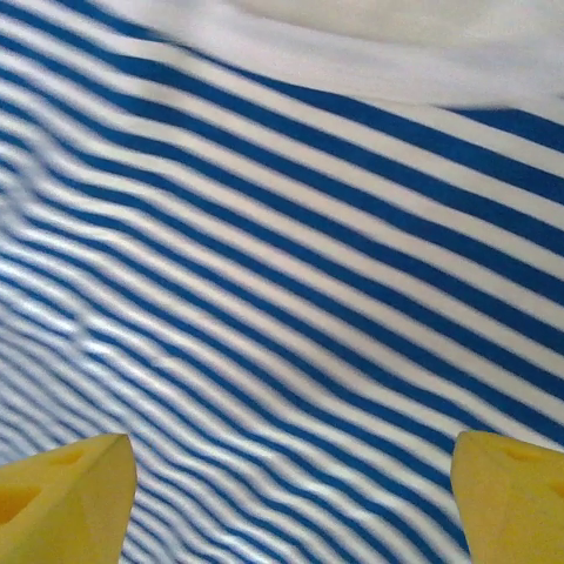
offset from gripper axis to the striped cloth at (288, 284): left 1 mm, then up 17 mm
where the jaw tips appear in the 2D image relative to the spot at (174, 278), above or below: below
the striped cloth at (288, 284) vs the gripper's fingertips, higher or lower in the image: higher
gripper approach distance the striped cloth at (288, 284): 43 mm
